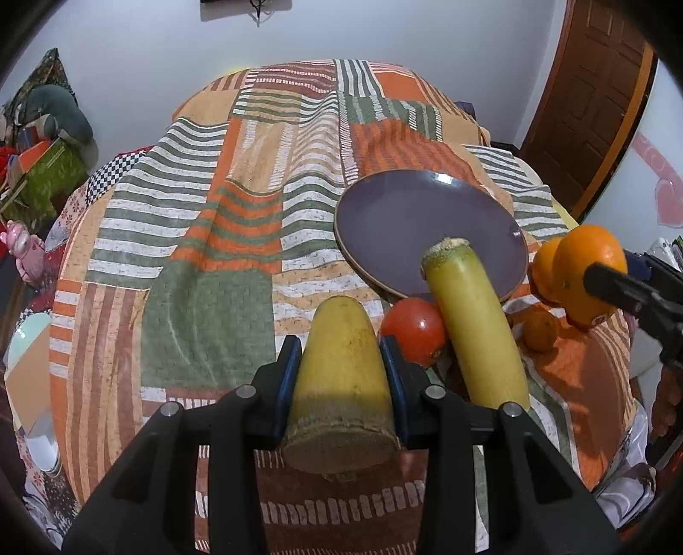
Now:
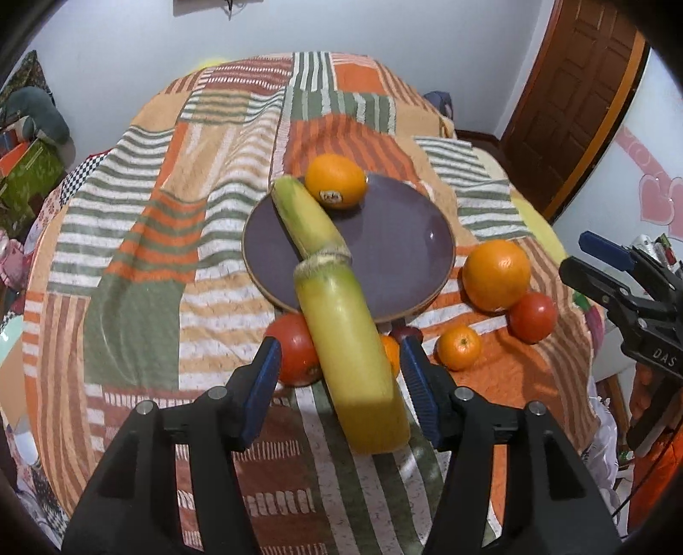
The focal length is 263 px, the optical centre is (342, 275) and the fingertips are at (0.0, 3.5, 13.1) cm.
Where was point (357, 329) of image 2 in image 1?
[491, 308]
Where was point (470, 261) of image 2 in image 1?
[540, 255]
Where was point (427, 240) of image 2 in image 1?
[507, 237]
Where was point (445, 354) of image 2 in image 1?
[532, 337]
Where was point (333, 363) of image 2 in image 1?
[472, 341]
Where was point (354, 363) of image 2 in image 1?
[493, 341]
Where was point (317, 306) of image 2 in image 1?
[456, 287]
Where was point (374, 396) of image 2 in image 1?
[512, 373]
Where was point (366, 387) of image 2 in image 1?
[505, 364]
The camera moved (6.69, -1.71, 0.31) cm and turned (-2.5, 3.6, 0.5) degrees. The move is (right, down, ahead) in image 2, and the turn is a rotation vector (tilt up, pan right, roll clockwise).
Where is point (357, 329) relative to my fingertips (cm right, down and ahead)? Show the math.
In image 1: (491, 308)
Lens distortion: too large to triangulate
Estimated depth ≈ 13.1 cm
Right of the camera = (x - centre x) · depth / focal length = (357 - 342) · 13.1 / 263 = 0.7 cm
Down from the camera = (y - centre y) · depth / focal length = (329 - 275) · 13.1 / 263 = 2.7 cm
Offset = (right, down, depth) - fingertips = (0.7, 2.7, 13.1) - (0.0, 3.5, 13.1) = (0.7, -0.8, 0.0) cm
Would the fingertips close on that exact spot? yes
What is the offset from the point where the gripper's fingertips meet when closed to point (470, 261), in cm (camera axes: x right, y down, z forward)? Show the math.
In image 1: (540, 255)
Lens distortion: too large to triangulate
Estimated depth ≈ 20.3 cm
Right of the camera ≈ 10.8 cm
Down from the camera ≈ -1.2 cm
Offset = (right, down, depth) - fingertips = (10.8, -1.2, 20.3) - (0.0, 3.5, 13.1) = (10.8, -4.7, 7.2) cm
Would the fingertips close on that exact spot? no
